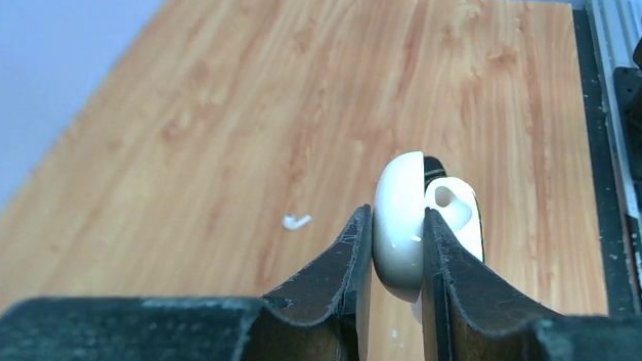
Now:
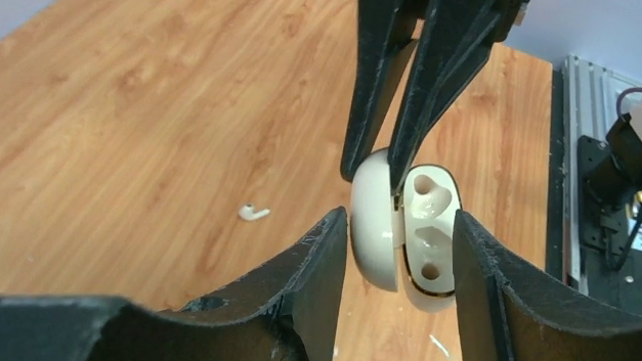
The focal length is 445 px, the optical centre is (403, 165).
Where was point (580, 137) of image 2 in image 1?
[614, 70]
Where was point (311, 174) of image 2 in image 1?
[343, 174]
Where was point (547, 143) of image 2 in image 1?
[578, 85]
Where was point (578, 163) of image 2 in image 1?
[616, 97]
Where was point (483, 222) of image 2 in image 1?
[522, 181]
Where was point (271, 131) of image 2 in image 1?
[300, 144]
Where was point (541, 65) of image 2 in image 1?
[559, 9]
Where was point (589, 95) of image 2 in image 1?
[618, 24]
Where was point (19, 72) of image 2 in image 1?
[86, 147]
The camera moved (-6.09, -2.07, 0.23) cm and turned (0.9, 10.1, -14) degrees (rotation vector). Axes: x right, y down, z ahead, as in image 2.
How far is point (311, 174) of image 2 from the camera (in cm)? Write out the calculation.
In image 1: (343, 174)
Lens distortion: small
Corrected for the turn = (343, 174) rotated by (-0.9, -10.1, 14) degrees = (260, 156)
Parallax in x = 260 - 311 = -51 px
Pixels from centre = 260 - 403 = -143 px
Depth = (focal length * move right - pixels from centre * move ahead) / parallax = (445 * (-6.09) - (-143) * 0.23) / (-51) = (-2710.05 - (-32.89)) / (-51) = -2677.16 / (-51) = 52.5 cm
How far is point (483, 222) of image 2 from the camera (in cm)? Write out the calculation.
In image 1: (522, 181)
Lens distortion: small
Corrected for the turn = (522, 181) rotated by (-0.9, -10.1, 14) degrees = (434, 206)
Parallax in x = 434 - 483 = -49 px
Pixels from centre = 434 - 403 = 31 px
Depth = (focal length * move right - pixels from centre * move ahead) / parallax = (445 * (-6.09) - 31 * 0.23) / (-49) = (-2710.05 - 7.13) / (-49) = -2717.18 / (-49) = 55.5 cm
